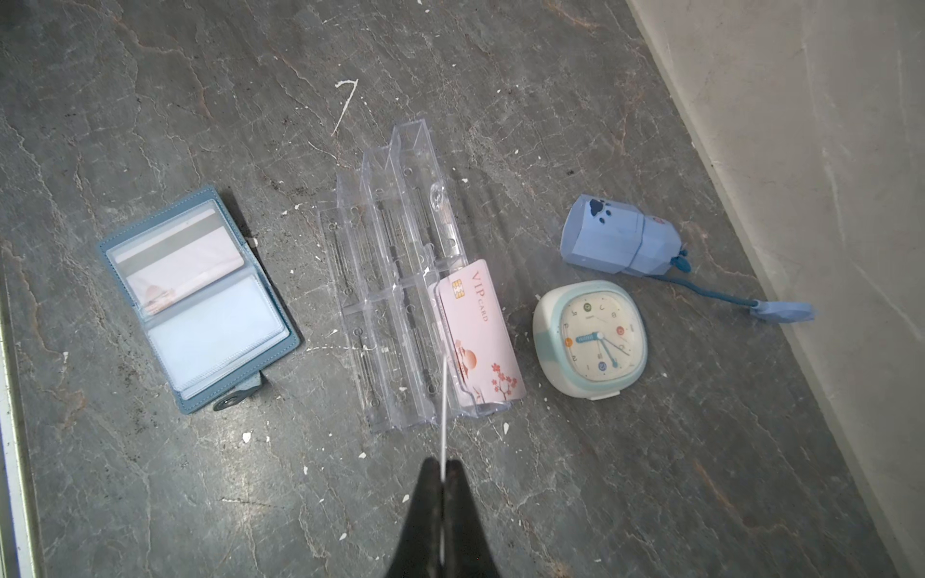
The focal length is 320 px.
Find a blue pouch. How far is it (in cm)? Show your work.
Location: (217, 323)
Edges: (157, 213), (249, 392)
Span in pixels = sqrt((249 - 157)**2 + (392 - 213)**2) = 201 px
Actual span ~ 16.7 cm
Depth = focal length * actual span / span in pixels = 320 * 16.7 / 201 = 26.6 cm
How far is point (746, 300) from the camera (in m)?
0.328
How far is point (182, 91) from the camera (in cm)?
32.1
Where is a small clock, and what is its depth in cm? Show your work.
Location: (589, 332)
Edges: (537, 352), (644, 329)
Span in pixels = sqrt((644 - 537)**2 + (352 - 329)**2) = 109 px
Actual span ~ 10.2 cm
Depth = focal length * actual span / span in pixels = 320 * 10.2 / 109 = 29.9 cm
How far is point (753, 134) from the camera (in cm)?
36.5
